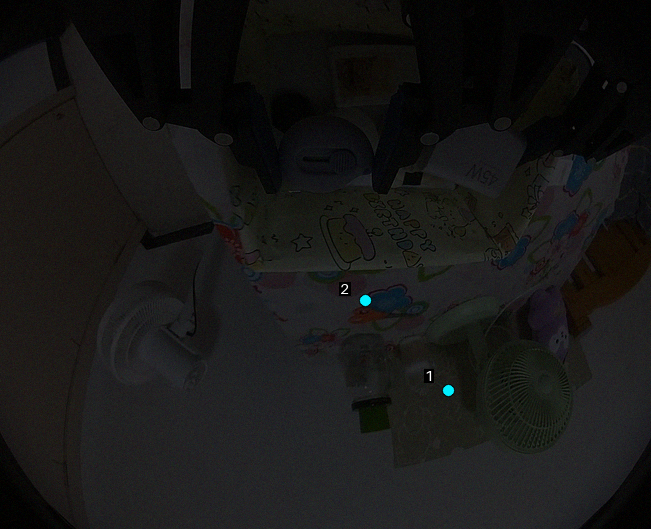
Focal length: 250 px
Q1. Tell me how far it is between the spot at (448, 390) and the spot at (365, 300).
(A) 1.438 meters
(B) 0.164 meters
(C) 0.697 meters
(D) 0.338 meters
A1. (D) 0.338 meters

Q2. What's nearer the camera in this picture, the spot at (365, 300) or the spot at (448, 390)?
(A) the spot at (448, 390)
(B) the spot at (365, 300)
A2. (B) the spot at (365, 300)

